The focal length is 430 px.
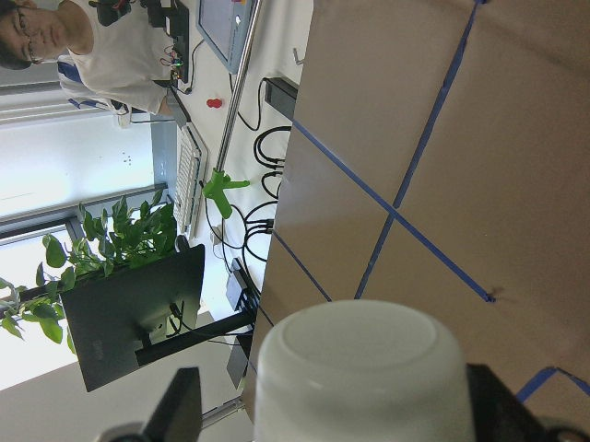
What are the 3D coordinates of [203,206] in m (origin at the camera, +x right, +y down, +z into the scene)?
(-0.297, -0.045, 1.360)

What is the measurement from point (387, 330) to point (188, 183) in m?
1.244

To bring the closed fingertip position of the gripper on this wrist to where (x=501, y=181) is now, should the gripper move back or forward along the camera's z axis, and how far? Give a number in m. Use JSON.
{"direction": "forward", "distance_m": 0.256}

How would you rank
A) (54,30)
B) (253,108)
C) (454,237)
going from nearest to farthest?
(454,237) < (253,108) < (54,30)

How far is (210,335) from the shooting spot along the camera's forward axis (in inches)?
44.60

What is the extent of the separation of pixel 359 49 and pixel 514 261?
30.4cm

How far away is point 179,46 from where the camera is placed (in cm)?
114.2

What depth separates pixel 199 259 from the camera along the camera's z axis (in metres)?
1.031

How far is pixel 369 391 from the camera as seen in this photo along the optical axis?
11.0 cm

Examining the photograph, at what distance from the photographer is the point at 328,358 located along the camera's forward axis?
11.7cm

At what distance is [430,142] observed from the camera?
474 mm

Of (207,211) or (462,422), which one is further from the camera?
(207,211)

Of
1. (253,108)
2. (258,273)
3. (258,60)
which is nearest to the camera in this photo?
(258,60)

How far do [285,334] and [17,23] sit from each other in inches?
55.01

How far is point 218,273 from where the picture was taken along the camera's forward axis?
139.0 cm

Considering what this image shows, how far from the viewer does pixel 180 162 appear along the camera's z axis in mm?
1336

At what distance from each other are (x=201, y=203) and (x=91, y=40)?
603 mm

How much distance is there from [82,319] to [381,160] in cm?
75.8

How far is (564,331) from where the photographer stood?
403 mm

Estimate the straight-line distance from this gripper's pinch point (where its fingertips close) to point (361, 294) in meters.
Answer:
0.505

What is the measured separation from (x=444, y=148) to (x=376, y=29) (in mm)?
162

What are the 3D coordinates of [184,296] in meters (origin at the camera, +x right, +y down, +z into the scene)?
(-0.287, 0.192, 1.097)

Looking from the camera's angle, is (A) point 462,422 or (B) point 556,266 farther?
(B) point 556,266

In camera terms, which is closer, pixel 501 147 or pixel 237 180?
pixel 501 147

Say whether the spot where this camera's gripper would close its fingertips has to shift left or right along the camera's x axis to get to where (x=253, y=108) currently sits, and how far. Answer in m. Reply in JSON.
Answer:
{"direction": "left", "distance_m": 0.106}

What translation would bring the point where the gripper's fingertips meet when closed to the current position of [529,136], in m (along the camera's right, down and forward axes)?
(0.196, -0.133, 0.222)

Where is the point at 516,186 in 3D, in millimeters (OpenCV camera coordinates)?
(208, -33, 405)
